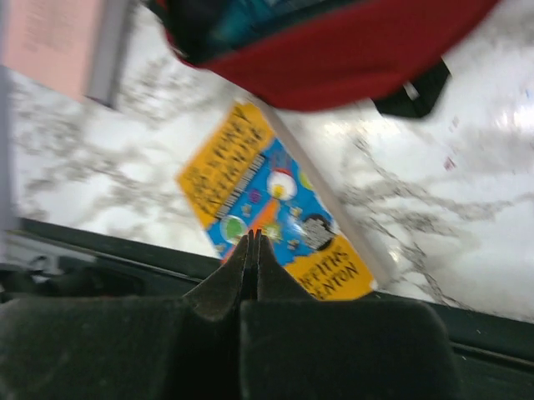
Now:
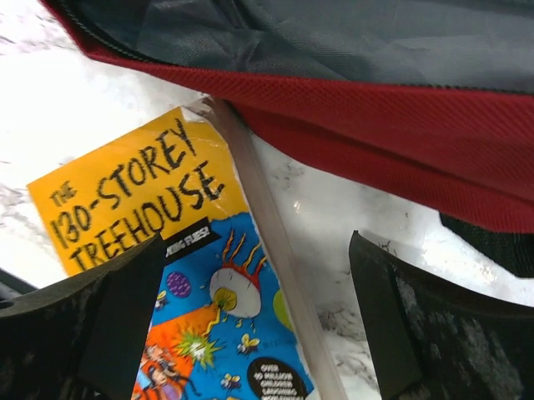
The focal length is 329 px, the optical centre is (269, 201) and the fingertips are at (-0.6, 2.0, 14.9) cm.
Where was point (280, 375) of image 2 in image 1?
[315, 223]
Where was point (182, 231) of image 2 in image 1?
[251, 164]
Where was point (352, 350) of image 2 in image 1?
[363, 212]
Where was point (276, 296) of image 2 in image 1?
[299, 173]
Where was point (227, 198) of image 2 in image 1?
[266, 136]
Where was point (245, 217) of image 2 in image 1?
[276, 140]
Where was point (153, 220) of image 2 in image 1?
[237, 165]
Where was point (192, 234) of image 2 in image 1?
[256, 164]
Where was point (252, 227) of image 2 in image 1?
[280, 144]
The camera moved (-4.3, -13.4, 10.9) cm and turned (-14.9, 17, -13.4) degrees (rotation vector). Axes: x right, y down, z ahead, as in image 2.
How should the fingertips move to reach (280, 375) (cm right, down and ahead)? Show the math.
In image 1: (315, 223)
Lens distortion: small
Corrected for the turn = (315, 223) rotated by (14.9, -17, 13.4) degrees = (221, 135)
Disparity in y = 135 − 375 = -240 px
Pixels from centre = 135 − 201 = -66 px
Depth = (focal length × move down − pixels from centre × move ahead) ÷ disparity = (329 × (-13.4) − (-66) × 10.9) ÷ (-240) = (-4408.6 − (-719.4)) ÷ (-240) = -3689.2 ÷ (-240) = 15.4 cm
Right of the camera = (x − centre x) × depth ÷ focal length = (280 − 269) × 15.4 ÷ 329 = 0.5 cm
Down from the camera = (y − centre y) × depth ÷ focal length = (375 − 201) × 15.4 ÷ 329 = 8.1 cm
From the fingertips = (right, down, depth) − fingertips = (0.5, 8.1, 15.4) − (-0.6, 2.0, 14.9) = (1.1, 6.1, 0.5) cm
If I closed now, would that point be between the fingertips? no
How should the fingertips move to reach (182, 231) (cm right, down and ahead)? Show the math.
In image 1: (251, 164)
Lens distortion: small
Corrected for the turn = (251, 164) rotated by (14.9, -17, 13.4) degrees = (165, 51)
Disparity in y = 51 − 231 = -180 px
Pixels from centre = 51 − 201 = -150 px
Depth = (focal length × move down − pixels from centre × move ahead) ÷ disparity = (329 × (-13.4) − (-150) × 10.9) ÷ (-180) = (-4408.6 − (-1635)) ÷ (-180) = -2773.6 ÷ (-180) = 15.4 cm
Right of the camera = (x − centre x) × depth ÷ focal length = (182 − 269) × 15.4 ÷ 329 = -4.1 cm
Down from the camera = (y − centre y) × depth ÷ focal length = (231 − 201) × 15.4 ÷ 329 = 1.4 cm
From the fingertips = (right, down, depth) − fingertips = (-4.1, 1.4, 15.4) − (-0.6, 2.0, 14.9) = (-3.5, -0.6, 0.5) cm
If I closed now, would that point be between the fingertips? maybe
